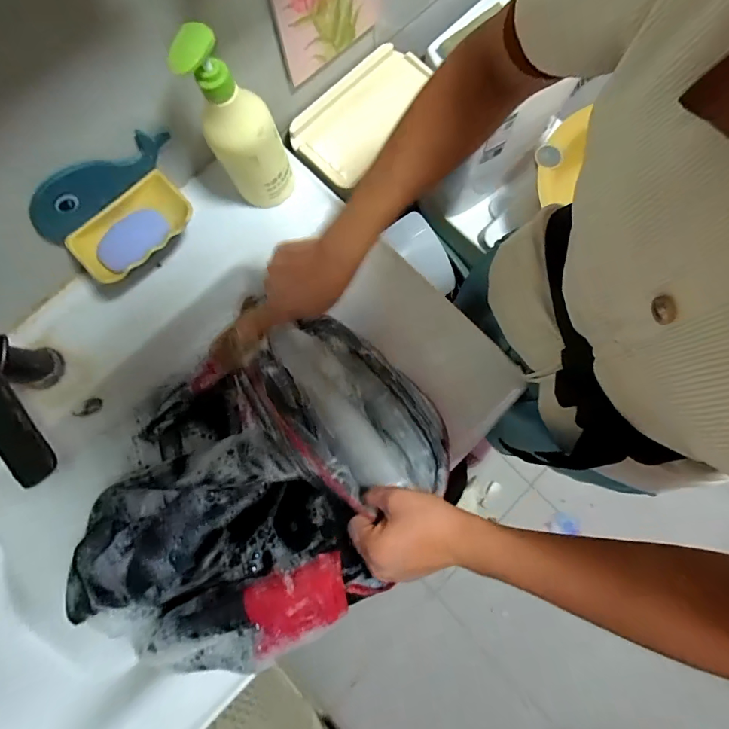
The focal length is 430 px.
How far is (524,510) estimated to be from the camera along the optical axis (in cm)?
127.9

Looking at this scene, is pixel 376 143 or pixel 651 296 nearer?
pixel 651 296

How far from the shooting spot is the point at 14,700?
0.507 metres

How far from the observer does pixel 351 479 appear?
0.446 metres

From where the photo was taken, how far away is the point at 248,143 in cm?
41.0

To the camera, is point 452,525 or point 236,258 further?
point 236,258

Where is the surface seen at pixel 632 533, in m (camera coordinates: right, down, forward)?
(0.715, 0.447, 1.155)

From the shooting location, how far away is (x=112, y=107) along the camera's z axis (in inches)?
15.98

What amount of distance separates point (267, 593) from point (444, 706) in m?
1.109

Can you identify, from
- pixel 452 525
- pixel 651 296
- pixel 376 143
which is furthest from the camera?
pixel 376 143

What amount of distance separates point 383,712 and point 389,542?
1174mm

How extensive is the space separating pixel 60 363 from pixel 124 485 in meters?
0.167

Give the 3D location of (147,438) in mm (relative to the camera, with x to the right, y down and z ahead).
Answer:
(-279, 94, 565)

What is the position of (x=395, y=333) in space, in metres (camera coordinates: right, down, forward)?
(0.038, -0.039, 0.521)

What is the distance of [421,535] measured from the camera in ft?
1.194

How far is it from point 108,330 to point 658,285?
0.560 m

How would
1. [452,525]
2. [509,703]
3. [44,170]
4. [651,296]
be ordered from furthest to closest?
[509,703]
[44,170]
[452,525]
[651,296]

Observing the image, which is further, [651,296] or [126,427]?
[126,427]

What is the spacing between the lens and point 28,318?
506 millimetres

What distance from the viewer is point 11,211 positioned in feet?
1.394

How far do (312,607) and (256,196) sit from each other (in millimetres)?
443

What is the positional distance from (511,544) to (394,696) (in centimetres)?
119.2

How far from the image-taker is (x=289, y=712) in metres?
1.044
